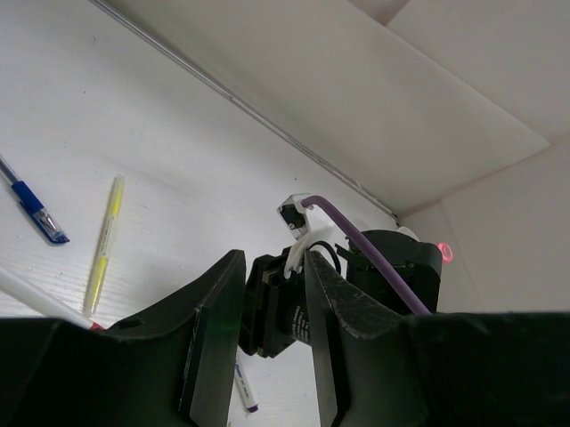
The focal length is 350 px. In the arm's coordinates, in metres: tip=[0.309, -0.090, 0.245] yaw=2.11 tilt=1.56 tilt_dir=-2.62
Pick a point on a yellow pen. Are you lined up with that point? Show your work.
Yellow pen: at (109, 226)
Where the gripper would land if lowered straight down: (70, 364)
Offset right in the image ≈ -0.010 m (measured in the arm's xy plane; from this camera angle, the point appears right of the landing spot)
Offset up in the image ≈ 0.132 m
Image right, in the arm's axes = (cos(yaw), sin(yaw)) = (cos(2.11), sin(2.11)) = (-0.513, 0.858)
Image up, in the arm's axes = (-sin(yaw), cos(yaw)) = (-0.858, -0.513)
Move = offset right × image right + offset up × image up = -0.010 × (-0.513, 0.858) + 0.132 × (-0.858, -0.513) = (-0.108, -0.076) m
New position = tip + move = (0.309, -0.090) + (-0.108, -0.076) = (0.201, -0.166) m
Distance to move = √((-0.108)² + (-0.076)²) = 0.132 m
Lined up (within 0.02 m)? 0.132 ≥ 0.02, so no
